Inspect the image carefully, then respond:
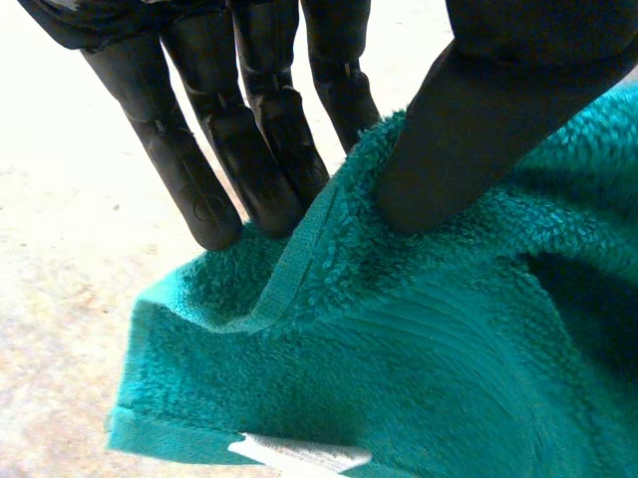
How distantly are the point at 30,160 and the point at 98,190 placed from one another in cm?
10.1

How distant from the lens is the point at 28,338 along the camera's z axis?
539mm

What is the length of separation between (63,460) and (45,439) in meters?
0.038

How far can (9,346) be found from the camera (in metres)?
0.530

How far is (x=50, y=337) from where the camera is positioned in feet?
1.797

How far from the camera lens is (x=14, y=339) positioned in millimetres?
534

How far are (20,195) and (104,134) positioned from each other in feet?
0.490

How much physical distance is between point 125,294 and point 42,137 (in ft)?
0.884

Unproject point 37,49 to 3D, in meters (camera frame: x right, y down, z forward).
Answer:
(-0.443, -0.303, 0.608)

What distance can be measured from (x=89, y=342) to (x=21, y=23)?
1.668ft

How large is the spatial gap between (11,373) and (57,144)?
1.102ft

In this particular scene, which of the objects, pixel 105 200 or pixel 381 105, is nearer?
pixel 105 200

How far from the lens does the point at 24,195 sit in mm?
568

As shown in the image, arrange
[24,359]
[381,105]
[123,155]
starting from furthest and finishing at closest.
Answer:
1. [381,105]
2. [123,155]
3. [24,359]

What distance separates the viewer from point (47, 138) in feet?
1.938

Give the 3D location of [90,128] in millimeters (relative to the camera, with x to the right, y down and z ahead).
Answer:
(-363, -180, 614)

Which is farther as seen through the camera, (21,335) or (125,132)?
(125,132)

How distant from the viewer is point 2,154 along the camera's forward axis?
567 millimetres

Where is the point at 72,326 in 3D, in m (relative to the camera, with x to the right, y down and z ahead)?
(-0.357, 0.121, 0.560)

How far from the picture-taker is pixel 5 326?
53.3cm

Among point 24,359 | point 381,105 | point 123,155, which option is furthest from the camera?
point 381,105

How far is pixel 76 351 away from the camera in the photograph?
556mm
